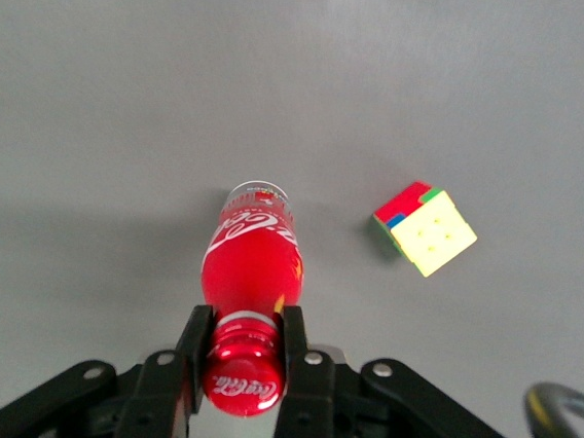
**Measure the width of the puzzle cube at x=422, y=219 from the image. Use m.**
Around 0.061 m, I'd say.

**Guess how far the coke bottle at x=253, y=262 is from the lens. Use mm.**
About 175 mm.

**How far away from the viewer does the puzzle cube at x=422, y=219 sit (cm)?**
Its depth is about 34.4 cm.

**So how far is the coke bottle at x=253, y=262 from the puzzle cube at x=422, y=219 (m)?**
0.220 m

